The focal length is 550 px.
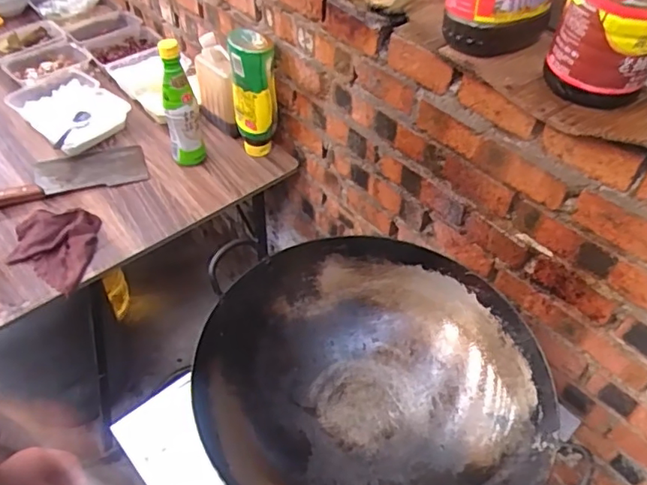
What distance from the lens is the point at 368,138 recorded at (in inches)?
35.86

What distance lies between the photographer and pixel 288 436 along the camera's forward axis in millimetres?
730

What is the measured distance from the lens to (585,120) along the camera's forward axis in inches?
23.94

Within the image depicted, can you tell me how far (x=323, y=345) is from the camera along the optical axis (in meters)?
0.827

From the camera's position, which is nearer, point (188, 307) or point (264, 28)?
point (264, 28)

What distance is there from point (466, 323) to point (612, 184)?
28.9 cm

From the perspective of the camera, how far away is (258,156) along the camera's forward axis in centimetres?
112.1

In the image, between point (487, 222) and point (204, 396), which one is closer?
point (204, 396)

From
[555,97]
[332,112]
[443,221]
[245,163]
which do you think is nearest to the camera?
[555,97]

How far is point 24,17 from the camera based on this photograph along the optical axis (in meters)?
1.456

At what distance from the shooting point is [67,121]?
1.163m

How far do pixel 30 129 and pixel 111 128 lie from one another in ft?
0.571

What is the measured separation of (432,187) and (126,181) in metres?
0.593

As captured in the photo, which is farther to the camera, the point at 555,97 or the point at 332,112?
the point at 332,112

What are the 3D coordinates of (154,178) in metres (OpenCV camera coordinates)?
(-0.329, -0.126, 1.075)

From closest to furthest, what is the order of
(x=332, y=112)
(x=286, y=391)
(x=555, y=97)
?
(x=555, y=97) < (x=286, y=391) < (x=332, y=112)

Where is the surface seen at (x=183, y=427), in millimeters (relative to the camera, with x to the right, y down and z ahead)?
(-199, 263, 790)

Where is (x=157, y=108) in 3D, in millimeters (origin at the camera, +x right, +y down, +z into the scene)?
(-355, -288, 1177)

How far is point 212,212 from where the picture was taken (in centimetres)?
100.0

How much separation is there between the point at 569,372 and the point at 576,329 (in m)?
0.086

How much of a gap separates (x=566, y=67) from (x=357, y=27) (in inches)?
12.65

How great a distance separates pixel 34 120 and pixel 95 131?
0.167m

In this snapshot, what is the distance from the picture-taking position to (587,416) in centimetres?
82.8
